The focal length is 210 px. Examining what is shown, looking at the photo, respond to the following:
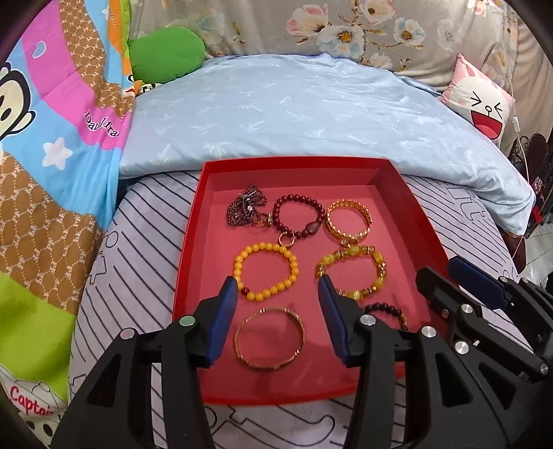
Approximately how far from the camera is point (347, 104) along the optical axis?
400 mm

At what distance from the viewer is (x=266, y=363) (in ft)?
0.493

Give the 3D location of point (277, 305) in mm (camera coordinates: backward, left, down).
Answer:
(-183, 0, 74)

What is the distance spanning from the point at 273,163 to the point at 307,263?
0.124 metres

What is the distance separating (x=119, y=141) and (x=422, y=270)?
1.465 ft

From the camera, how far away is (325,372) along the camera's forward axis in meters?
0.144

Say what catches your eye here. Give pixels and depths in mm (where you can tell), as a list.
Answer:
- pale blue quilt (311, 114): 353 mm
- red tray (193, 221): 192 mm
- gold cuff (349, 219): 246 mm
- plain gold bangle (269, 340)
- yellow bead bracelet (266, 271)
- small gold ring (287, 239)

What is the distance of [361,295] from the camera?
183 millimetres

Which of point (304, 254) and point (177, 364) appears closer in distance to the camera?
point (177, 364)

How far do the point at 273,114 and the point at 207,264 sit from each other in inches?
11.14

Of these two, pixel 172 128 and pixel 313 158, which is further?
pixel 172 128

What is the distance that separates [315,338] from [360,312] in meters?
0.103

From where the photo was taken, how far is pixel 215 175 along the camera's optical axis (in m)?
0.254

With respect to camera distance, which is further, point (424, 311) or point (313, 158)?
point (313, 158)

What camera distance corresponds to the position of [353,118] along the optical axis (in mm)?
357

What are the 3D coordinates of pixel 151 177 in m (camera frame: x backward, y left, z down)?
(-0.298, 0.204, -0.077)

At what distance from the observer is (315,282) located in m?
0.198

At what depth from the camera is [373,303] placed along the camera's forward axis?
18.1 centimetres
